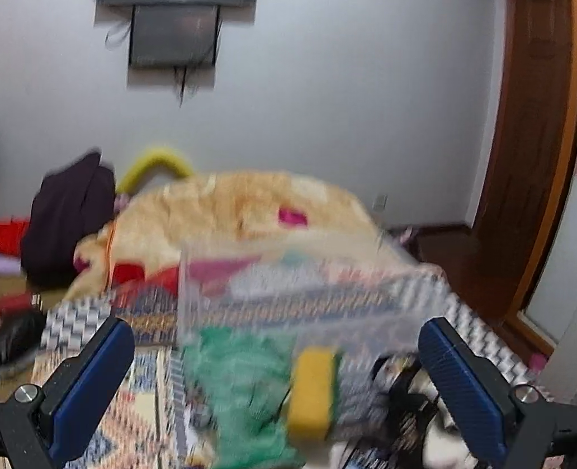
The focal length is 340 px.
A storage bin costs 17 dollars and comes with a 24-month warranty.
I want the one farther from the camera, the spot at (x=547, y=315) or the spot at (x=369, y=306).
The spot at (x=547, y=315) is further.
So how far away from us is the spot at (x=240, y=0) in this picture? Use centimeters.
Roughly 127.0 centimeters from the viewpoint.
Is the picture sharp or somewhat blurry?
Somewhat blurry
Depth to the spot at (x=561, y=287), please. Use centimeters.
Approximately 110.3 centimeters.
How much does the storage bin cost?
17 dollars
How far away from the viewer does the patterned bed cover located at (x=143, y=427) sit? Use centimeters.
About 23.9 centimeters.
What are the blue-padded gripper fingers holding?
Nothing, as far as can be seen
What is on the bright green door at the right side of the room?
The door is brown, not green
